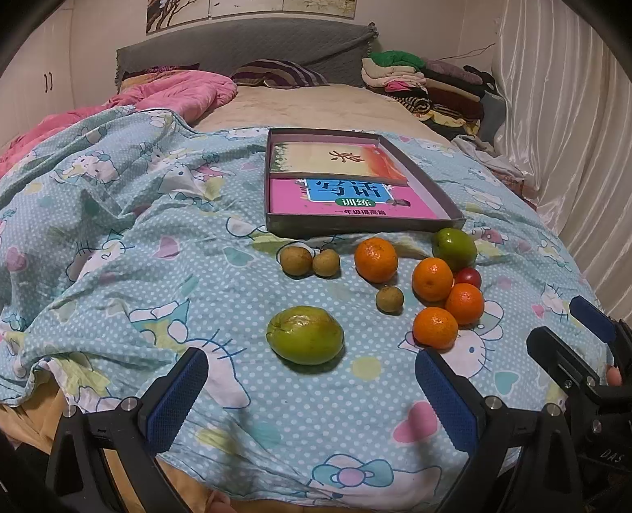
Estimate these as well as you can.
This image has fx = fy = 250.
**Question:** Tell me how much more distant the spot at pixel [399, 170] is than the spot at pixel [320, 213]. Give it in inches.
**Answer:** Roughly 3.8 in farther from the camera.

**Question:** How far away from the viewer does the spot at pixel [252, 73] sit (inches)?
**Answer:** Roughly 49.0 in.

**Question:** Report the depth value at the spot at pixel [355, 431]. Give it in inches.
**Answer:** Around 5.0 in.

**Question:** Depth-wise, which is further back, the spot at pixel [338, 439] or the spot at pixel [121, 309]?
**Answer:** It's the spot at pixel [121, 309].

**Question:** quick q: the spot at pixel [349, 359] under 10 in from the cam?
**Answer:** Yes

